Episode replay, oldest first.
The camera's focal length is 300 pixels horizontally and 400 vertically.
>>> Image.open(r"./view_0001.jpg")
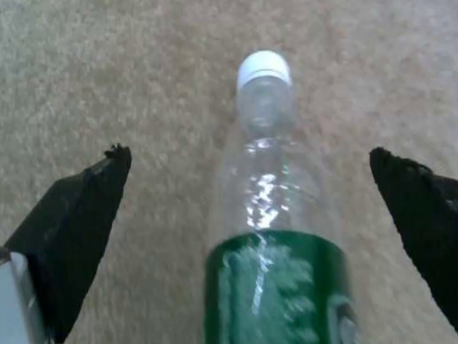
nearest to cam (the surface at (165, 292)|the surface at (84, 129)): the surface at (165, 292)
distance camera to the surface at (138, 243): 14.7 cm
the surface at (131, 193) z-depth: 15.6 cm
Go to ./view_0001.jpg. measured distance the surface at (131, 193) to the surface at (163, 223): 2.2 cm
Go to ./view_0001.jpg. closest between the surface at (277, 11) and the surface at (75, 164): the surface at (75, 164)
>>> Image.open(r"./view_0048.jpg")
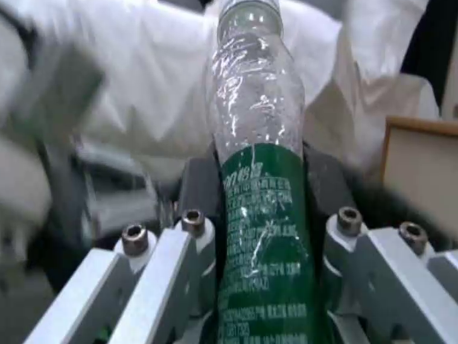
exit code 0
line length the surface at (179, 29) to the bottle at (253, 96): 40.6 cm
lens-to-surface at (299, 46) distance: 46.9 cm
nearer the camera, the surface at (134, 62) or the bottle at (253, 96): the bottle at (253, 96)
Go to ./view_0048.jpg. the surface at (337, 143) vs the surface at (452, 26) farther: the surface at (452, 26)
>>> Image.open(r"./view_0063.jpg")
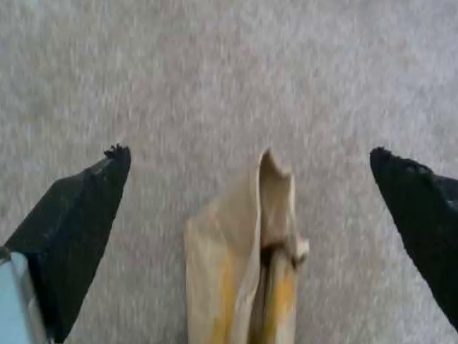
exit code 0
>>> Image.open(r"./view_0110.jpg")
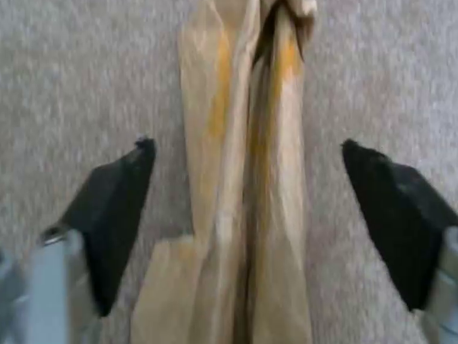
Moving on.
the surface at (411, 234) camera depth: 8.9 cm
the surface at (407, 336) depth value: 16.9 cm
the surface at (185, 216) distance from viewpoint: 15.1 cm
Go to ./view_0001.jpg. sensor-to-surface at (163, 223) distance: 15.4 cm
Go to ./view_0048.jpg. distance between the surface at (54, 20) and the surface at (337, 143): 50.7 cm
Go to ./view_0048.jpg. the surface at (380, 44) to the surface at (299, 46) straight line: 35.8 cm
